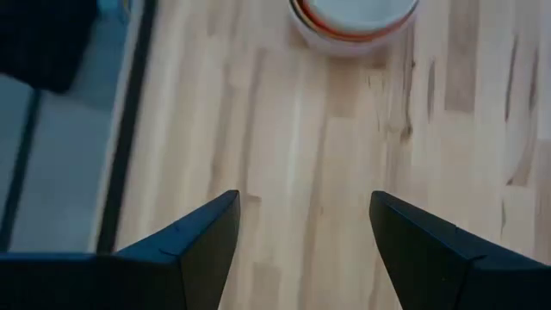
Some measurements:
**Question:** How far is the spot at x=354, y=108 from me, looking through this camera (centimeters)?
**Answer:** 44.9 centimetres

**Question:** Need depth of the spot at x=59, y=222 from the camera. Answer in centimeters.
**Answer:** 136.2 centimetres

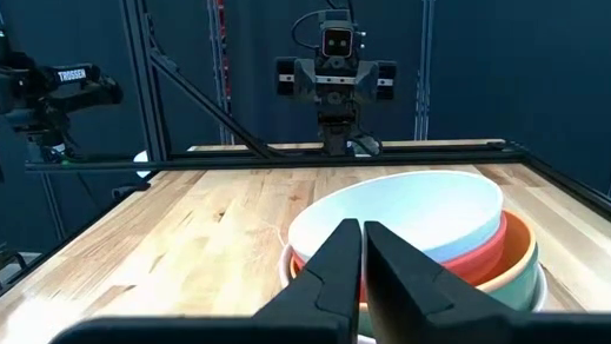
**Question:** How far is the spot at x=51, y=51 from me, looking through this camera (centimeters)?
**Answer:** 171.8 centimetres

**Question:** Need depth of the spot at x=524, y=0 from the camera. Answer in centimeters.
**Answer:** 146.5 centimetres

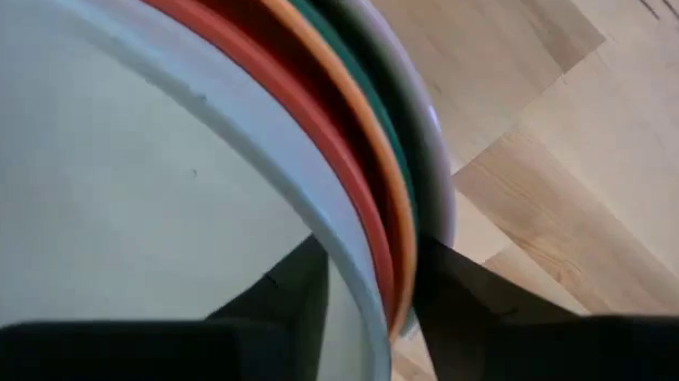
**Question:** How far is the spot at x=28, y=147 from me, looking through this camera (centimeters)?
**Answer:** 11.7 centimetres

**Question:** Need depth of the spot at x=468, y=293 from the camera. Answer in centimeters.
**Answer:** 6.8 centimetres

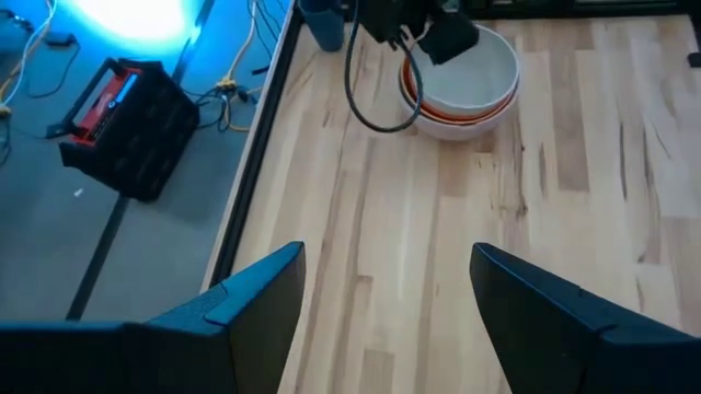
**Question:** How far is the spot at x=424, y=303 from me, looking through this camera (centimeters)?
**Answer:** 50.8 centimetres

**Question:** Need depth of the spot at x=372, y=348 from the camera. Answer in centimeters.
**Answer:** 49.4 centimetres

